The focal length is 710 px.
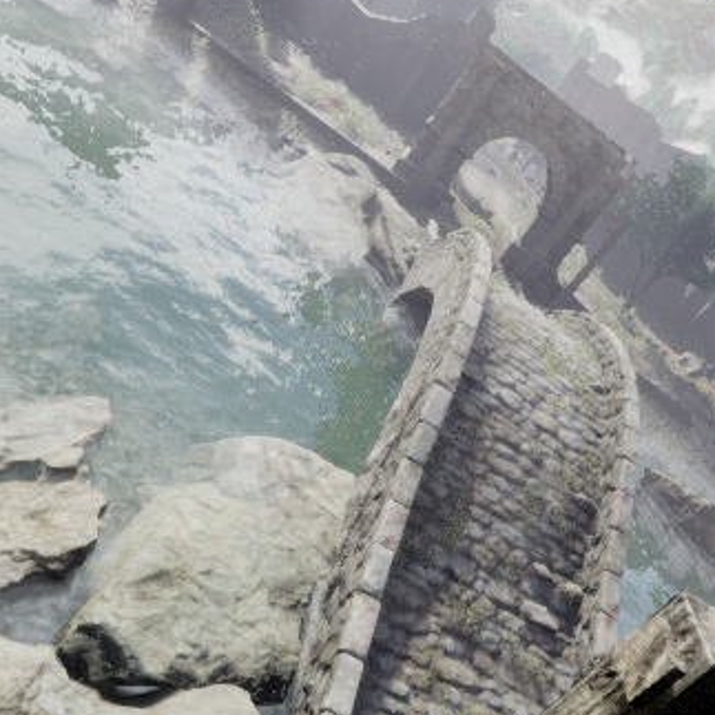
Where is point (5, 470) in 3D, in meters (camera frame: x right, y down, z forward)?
(-3.94, 1.25, 8.89)

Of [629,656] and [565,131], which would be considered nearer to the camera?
[629,656]

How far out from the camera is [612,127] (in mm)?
72157

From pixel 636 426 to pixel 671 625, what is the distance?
1145 centimetres

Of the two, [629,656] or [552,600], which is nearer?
[629,656]

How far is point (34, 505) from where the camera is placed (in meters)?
8.42

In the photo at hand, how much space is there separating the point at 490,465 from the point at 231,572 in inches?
180

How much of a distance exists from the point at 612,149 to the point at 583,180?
1591mm

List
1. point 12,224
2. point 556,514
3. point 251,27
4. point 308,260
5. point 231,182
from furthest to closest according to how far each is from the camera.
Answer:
1. point 251,27
2. point 231,182
3. point 308,260
4. point 12,224
5. point 556,514

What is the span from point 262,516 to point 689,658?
8.97 meters

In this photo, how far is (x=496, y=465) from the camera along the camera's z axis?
38.0 ft

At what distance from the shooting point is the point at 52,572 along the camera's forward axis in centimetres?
776

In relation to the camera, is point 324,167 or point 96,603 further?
point 324,167

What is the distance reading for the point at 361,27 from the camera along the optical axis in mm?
35657

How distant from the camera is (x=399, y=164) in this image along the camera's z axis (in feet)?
90.6

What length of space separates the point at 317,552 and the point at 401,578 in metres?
1.32

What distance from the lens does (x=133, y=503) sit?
10.5m

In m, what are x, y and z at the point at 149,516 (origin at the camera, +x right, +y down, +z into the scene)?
(-2.45, 1.91, 9.23)

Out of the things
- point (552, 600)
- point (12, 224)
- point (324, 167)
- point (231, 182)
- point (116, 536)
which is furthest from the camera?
point (324, 167)

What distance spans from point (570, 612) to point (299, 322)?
10.4m

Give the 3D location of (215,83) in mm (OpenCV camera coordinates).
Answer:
(-4762, -9663, 25227)

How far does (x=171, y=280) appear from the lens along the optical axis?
660 inches

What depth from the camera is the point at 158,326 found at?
14.9 metres
